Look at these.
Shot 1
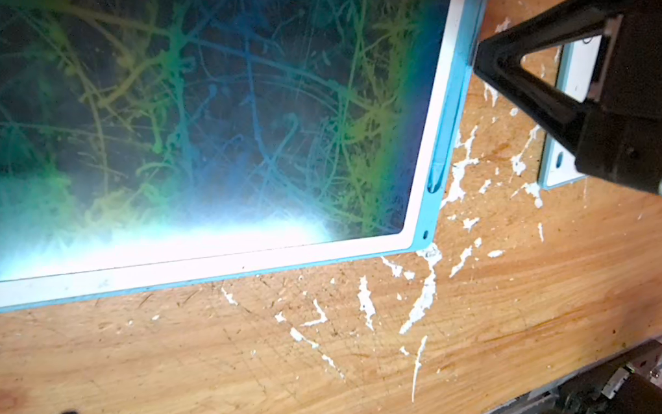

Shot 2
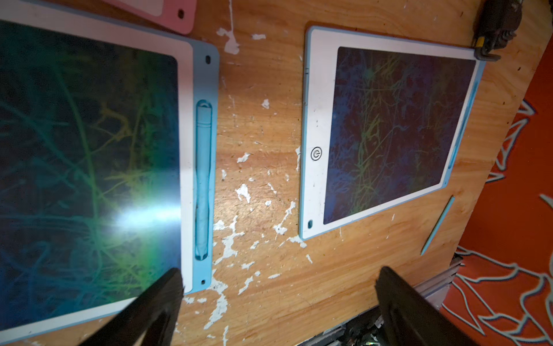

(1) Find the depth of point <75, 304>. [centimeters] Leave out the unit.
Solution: 13.6
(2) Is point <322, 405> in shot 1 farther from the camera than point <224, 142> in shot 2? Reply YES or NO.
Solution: YES
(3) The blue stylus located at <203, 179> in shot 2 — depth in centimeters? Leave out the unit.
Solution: 14.9
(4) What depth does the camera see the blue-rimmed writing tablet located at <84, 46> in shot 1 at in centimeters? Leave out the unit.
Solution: 13.2
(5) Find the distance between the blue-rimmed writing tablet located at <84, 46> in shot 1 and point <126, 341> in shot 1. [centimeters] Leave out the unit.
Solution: 11.0
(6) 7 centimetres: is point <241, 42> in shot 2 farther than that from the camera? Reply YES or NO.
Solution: YES
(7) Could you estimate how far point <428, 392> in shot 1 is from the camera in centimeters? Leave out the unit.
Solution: 31.4
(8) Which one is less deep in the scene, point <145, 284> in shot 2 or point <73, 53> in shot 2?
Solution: point <73, 53> in shot 2
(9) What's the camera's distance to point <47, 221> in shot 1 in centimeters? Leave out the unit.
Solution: 14.3
